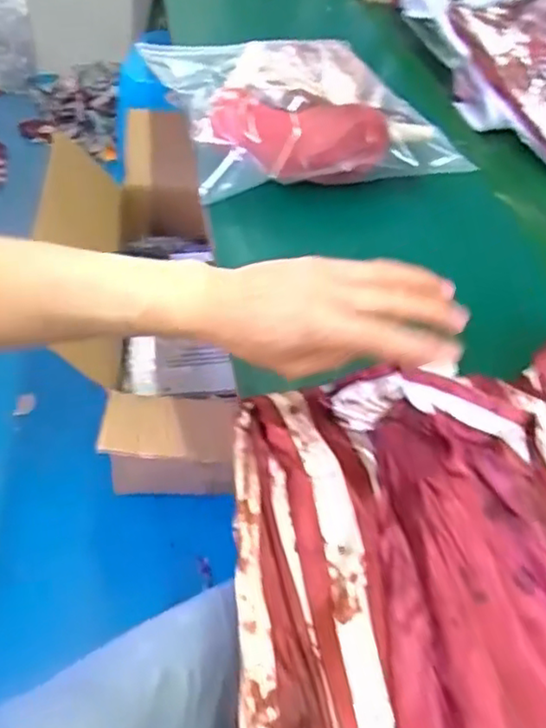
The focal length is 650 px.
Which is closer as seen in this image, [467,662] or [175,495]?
[467,662]

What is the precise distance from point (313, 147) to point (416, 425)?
1.014 feet

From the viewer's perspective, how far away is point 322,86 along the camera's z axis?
0.729 m

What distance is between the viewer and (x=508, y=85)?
78.4cm

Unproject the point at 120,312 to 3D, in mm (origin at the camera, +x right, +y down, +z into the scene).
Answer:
(-99, -34, 419)

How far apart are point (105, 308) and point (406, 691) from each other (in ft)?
0.927

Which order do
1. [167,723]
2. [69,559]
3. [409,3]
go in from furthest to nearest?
[69,559], [409,3], [167,723]

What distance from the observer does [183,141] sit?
1.470 meters

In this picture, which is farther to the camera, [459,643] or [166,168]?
[166,168]

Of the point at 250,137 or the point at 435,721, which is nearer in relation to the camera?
the point at 435,721

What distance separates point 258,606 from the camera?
0.417 metres

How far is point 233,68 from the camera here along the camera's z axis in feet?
2.467

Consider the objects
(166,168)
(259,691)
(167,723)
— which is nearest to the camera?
(259,691)

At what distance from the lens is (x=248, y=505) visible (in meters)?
0.467

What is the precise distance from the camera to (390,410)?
47.8 cm

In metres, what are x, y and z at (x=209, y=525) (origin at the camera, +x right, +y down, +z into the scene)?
(-0.117, 0.292, 1.227)

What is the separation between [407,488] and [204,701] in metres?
0.290

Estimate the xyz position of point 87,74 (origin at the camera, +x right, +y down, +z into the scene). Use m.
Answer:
(-0.601, -0.938, 2.023)

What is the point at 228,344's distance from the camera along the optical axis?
440mm

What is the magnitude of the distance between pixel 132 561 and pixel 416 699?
0.934m

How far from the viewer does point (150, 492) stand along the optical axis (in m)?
1.257

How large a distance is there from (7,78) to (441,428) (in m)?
2.467

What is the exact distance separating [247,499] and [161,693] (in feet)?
0.653
